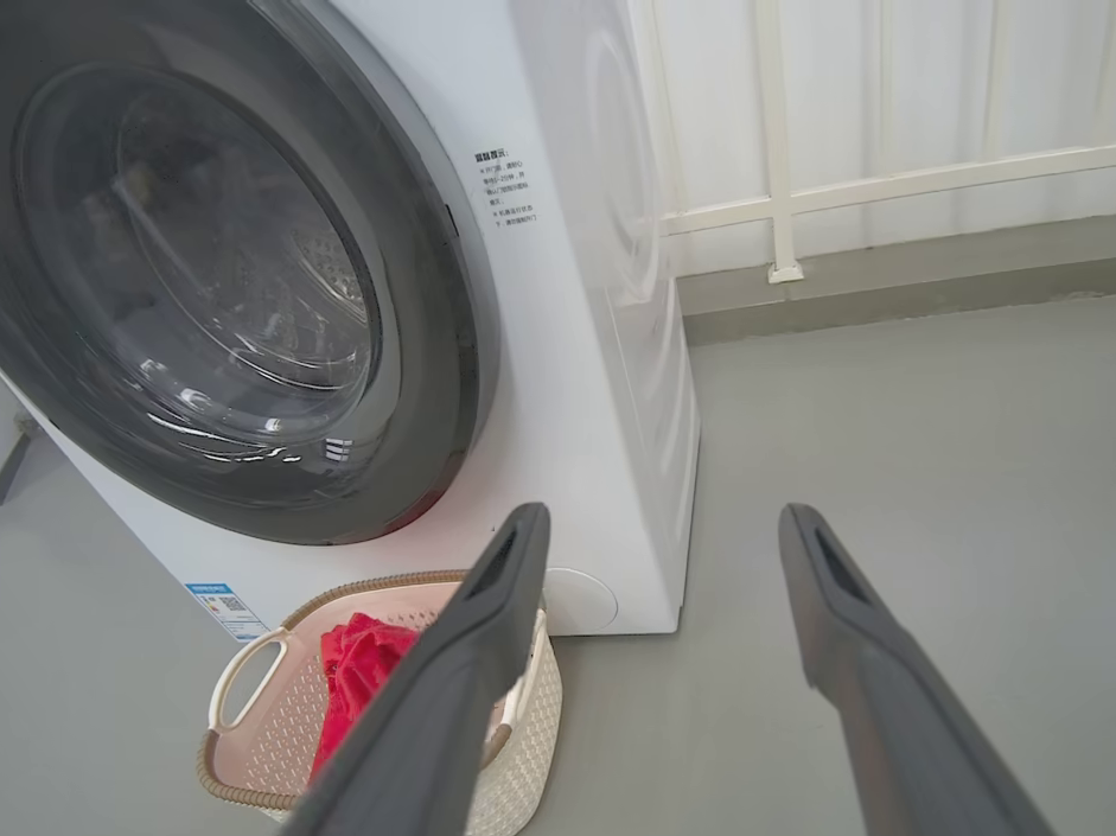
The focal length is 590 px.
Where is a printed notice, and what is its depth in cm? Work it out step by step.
Position in the image: (216, 597)
Endpoints: (204, 583), (254, 637)
Size in the image = √((254 - 204)² + (637 - 583)²) = 74 px
Physical size ≈ 9.3 cm
Depth = focal length × physical size / size in the image = 590 × 9.3 / 74 = 74.1 cm
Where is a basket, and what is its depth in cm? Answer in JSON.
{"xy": [259, 745], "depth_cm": 51.7}
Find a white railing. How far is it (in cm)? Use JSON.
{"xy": [785, 203], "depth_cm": 117.8}
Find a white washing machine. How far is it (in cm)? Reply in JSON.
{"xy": [274, 223], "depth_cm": 44.6}
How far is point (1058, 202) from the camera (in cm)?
124.3
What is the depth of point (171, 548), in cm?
65.3
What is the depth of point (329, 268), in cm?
46.1
